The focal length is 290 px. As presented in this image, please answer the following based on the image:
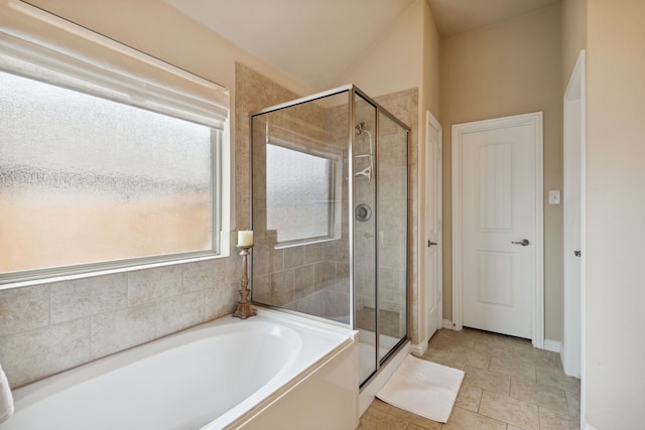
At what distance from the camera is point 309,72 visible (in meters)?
2.54

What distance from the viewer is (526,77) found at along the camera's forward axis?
106 inches

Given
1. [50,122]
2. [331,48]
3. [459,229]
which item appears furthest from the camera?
[459,229]

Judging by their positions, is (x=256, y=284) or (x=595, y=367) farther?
(x=256, y=284)

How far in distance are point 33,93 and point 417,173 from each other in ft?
7.84

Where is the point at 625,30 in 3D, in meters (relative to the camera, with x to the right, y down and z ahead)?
(1.49, -0.91, 1.44)

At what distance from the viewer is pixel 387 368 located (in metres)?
2.12

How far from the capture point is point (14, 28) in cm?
112

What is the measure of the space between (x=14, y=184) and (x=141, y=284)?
659 millimetres

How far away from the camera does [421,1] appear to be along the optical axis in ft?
8.07

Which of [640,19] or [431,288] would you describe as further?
[431,288]

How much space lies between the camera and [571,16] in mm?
2002

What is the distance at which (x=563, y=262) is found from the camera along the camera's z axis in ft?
7.55

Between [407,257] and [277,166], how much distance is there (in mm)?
1334

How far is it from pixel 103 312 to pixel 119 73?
1.14 meters

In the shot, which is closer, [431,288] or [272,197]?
[272,197]

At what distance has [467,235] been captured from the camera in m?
2.99

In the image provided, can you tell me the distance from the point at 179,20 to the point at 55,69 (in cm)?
73

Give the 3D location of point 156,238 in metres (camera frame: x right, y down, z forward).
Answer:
(-0.93, 0.13, 1.65)

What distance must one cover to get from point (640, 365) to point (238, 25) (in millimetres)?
2865

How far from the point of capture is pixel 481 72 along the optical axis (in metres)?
2.90

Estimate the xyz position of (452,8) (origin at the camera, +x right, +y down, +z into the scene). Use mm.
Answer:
(1160, -1851, 2629)

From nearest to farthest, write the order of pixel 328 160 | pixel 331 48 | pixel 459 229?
pixel 328 160 → pixel 331 48 → pixel 459 229
